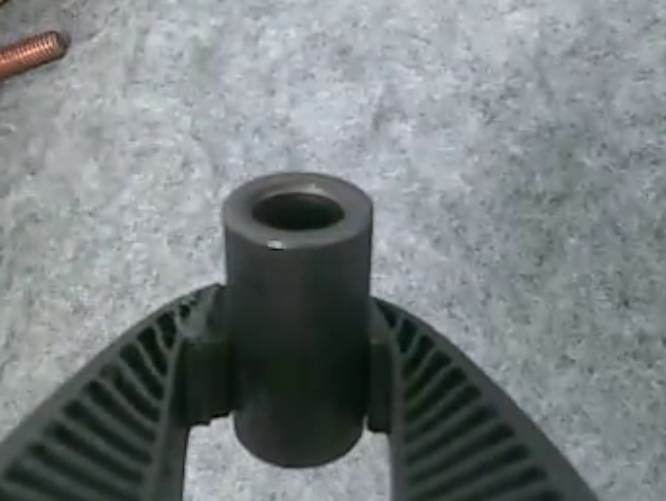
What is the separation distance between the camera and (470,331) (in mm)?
225

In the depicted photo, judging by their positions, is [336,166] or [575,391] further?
[336,166]

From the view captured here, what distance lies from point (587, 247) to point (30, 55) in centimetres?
18.6

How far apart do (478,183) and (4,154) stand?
0.153 m

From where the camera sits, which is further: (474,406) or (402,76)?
(402,76)

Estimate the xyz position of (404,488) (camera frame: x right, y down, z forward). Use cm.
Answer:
(0.8, 2.5, 9.6)

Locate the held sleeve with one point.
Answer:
(296, 268)

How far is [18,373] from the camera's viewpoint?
0.258 metres

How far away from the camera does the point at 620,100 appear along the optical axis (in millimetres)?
231

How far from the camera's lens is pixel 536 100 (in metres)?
0.238

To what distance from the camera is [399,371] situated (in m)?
0.114

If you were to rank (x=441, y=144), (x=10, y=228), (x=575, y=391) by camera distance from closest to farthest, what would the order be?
(x=575, y=391) → (x=441, y=144) → (x=10, y=228)

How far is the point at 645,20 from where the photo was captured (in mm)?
235

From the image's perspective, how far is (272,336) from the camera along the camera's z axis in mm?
115

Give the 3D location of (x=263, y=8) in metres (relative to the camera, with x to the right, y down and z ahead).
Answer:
(-0.022, -0.076, 0.272)

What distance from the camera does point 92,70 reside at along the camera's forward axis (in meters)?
0.284

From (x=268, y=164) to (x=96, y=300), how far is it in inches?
2.50

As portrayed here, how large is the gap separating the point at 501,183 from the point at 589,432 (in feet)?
0.218
